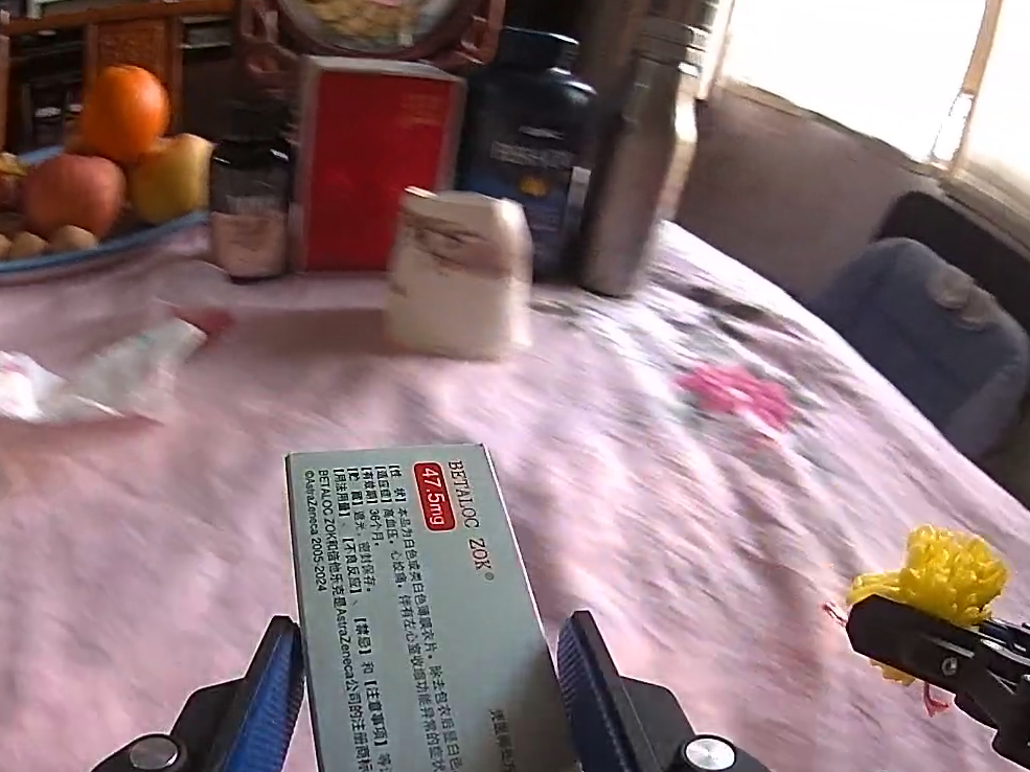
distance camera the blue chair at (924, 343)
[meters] About 0.807 meters
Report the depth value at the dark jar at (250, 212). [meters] About 0.370 meters
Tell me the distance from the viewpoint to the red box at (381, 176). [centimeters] About 38.1 centimeters
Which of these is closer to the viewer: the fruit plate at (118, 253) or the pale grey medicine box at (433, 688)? The pale grey medicine box
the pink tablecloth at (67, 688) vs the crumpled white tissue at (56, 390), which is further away The crumpled white tissue
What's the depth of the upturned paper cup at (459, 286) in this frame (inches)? About 12.8 inches
